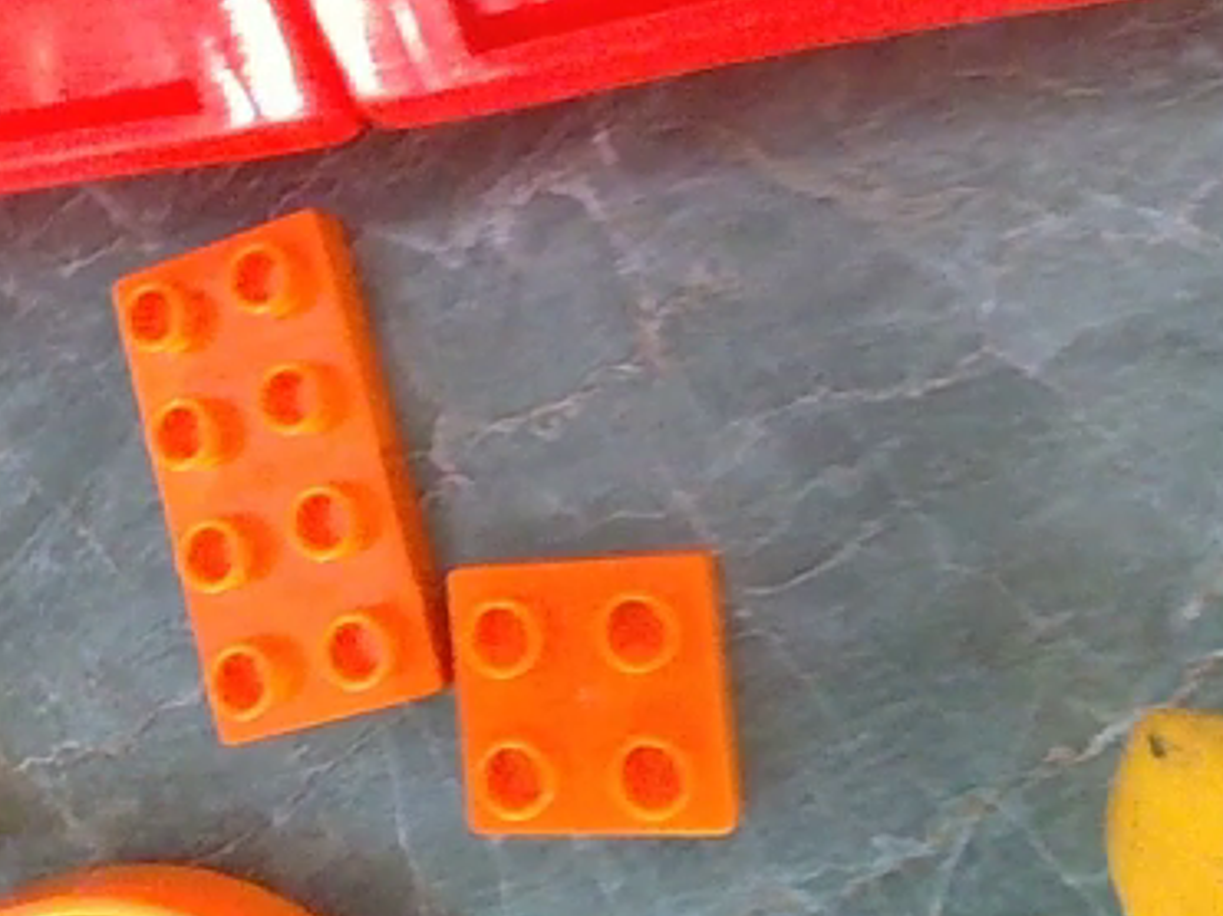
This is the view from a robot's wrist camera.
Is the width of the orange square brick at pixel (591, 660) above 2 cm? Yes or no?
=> Yes.
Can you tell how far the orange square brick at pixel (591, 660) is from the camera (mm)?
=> 151 mm.
